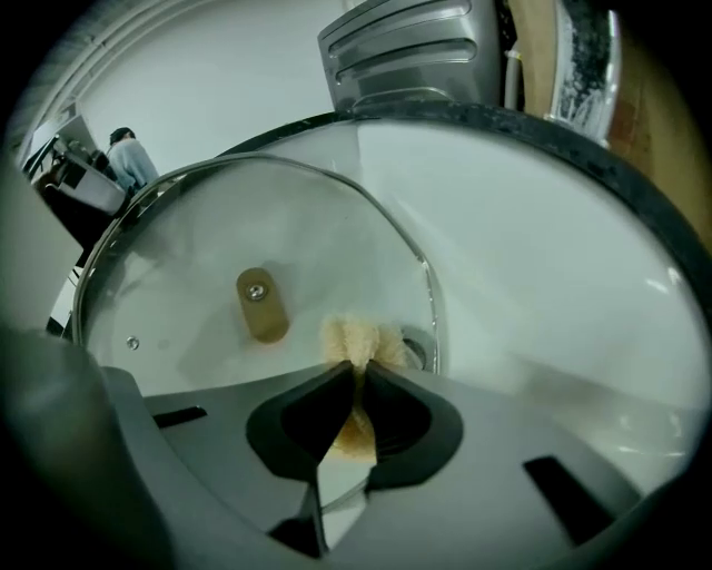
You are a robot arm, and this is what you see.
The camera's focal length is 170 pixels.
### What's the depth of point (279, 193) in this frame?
7.0 inches

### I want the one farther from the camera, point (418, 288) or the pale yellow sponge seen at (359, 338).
point (418, 288)

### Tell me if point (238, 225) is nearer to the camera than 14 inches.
yes

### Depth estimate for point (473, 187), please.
3.7 inches

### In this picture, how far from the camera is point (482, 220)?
3.9 inches

